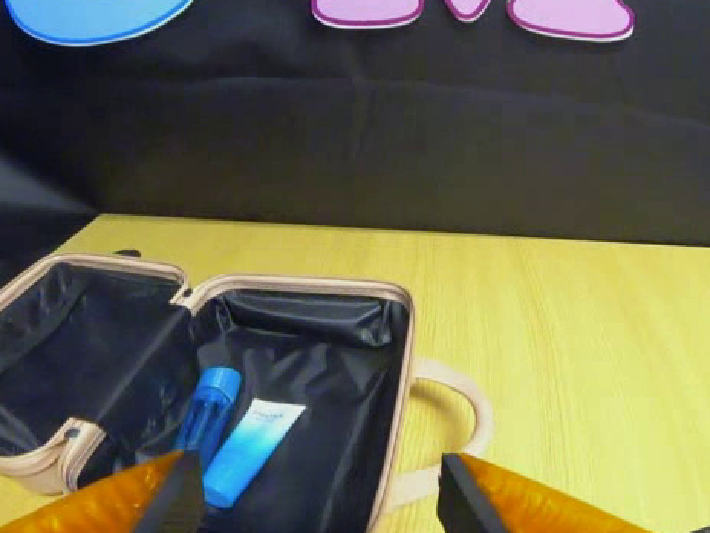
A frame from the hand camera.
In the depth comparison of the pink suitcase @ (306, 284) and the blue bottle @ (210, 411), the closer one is the blue bottle.
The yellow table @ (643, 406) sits 40cm from the camera.
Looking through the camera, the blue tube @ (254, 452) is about 36cm away.
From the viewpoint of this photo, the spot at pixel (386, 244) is 68cm away.
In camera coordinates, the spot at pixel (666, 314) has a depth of 52cm.
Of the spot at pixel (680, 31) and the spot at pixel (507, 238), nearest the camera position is the spot at pixel (680, 31).
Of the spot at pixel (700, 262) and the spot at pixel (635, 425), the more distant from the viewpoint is the spot at pixel (700, 262).
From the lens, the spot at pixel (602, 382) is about 44cm away.
